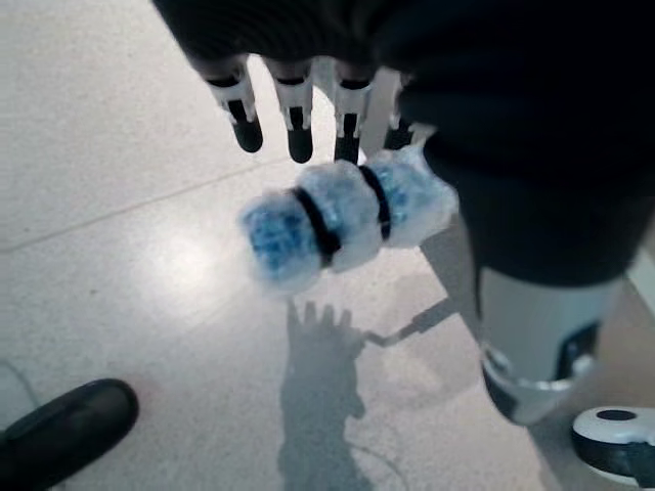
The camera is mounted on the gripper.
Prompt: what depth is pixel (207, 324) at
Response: 38.3 cm.

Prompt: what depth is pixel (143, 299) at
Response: 38.1 cm.

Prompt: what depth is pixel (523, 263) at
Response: 6.8 cm.

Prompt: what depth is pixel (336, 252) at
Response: 13.2 cm.

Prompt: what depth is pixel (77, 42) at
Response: 47.7 cm.

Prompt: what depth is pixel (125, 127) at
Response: 44.9 cm.

